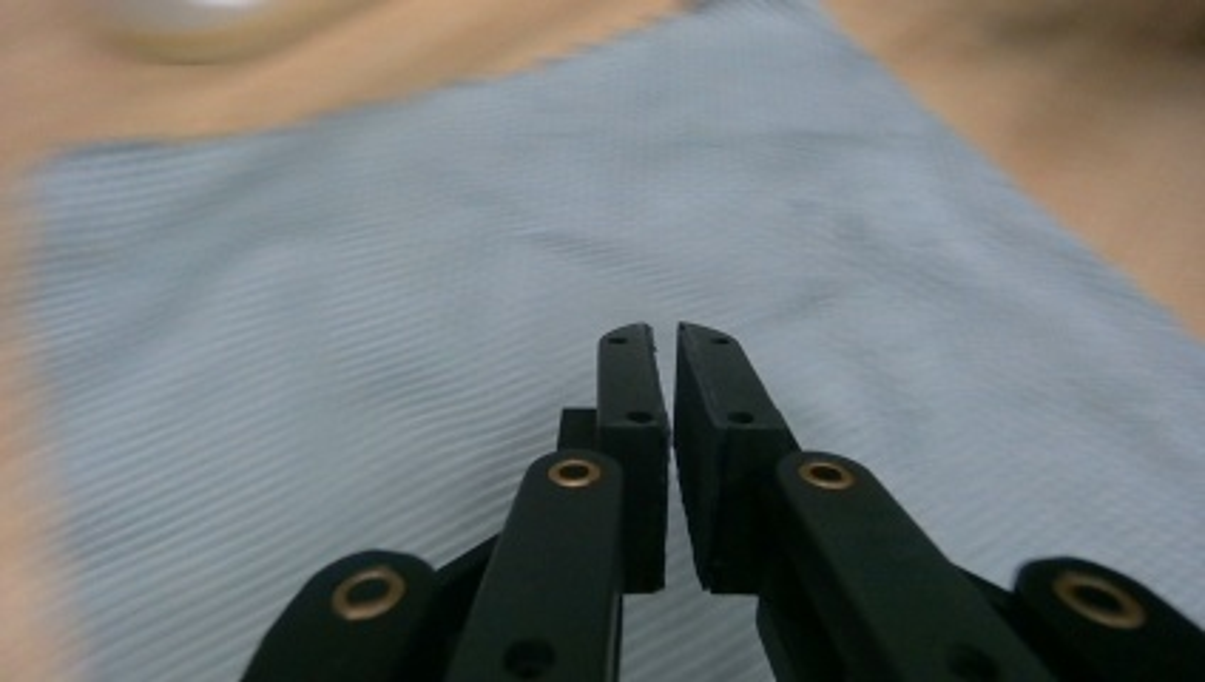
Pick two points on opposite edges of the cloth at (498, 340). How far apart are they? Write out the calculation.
Physical span ≈ 25.9 cm
Opposite edges: (42, 368), (1143, 301)
Span in the image = √((1143 − 42)² + (368 − 301)²) = 1103 px
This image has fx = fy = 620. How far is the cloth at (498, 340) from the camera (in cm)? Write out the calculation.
Distance = focal length × physical span ÷ span in the image = 620 × 25.9 ÷ 1103 = 14.6 cm
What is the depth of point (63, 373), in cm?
13.1
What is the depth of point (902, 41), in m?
0.204
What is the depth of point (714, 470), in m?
0.077
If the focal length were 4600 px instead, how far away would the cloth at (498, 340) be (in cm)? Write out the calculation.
Distance = focal length × physical span ÷ span in the image = 4600 × 25.9 ÷ 1103 = 108.0 cm
